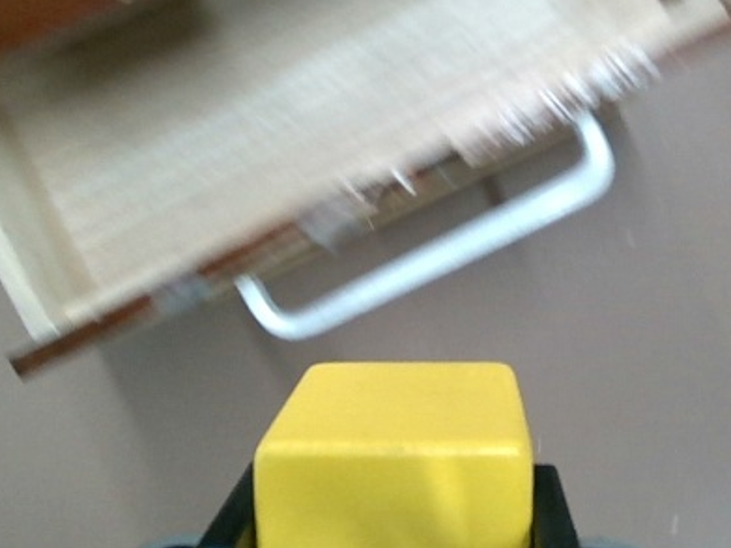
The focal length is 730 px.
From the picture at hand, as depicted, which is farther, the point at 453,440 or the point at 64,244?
the point at 64,244

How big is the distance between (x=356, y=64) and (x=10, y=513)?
36.3 centimetres

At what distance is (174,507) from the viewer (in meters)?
0.48

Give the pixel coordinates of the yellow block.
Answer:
(391,507)

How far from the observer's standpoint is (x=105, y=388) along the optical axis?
47.9cm

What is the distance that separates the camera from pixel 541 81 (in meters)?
0.32

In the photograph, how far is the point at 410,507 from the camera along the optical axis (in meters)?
0.13

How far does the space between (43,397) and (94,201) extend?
7.59 inches

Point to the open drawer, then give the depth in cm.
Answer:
(341, 90), 33.2 cm

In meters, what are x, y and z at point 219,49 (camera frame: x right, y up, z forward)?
(-0.066, 0.103, 0.336)

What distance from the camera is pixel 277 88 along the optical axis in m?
0.34

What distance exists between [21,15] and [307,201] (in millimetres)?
113

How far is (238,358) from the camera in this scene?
0.47 meters

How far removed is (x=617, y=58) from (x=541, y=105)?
0.03 m

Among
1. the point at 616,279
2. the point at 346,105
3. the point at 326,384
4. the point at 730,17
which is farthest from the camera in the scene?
the point at 616,279

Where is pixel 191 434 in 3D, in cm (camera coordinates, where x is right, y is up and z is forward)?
(-10.7, -10.0, 47.6)

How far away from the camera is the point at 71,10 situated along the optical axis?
0.822 feet

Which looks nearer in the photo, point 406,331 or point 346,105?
point 346,105

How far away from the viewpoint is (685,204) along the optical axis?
44.0 centimetres
